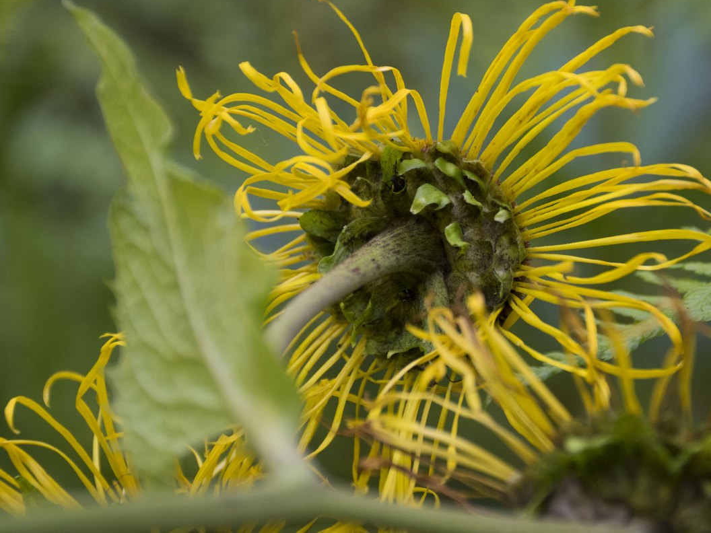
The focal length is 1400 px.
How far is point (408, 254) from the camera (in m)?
0.19
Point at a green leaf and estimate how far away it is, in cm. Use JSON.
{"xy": [182, 293], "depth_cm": 15.1}
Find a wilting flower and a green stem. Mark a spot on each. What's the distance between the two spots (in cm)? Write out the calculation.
Wilting flower: at (446, 203), depth ~ 19.4 cm
Green stem: at (358, 273), depth ~ 18.5 cm
Gap across the image ~ 1.5 cm
Depth gap = 19.4 - 18.5 = 0.9 cm
Distance = sqrt(gap across the image**2 + depth gap**2) = sqrt(1.5**2 + 0.9**2) = 1.7 cm
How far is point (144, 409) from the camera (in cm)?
15.2
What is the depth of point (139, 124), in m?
0.15
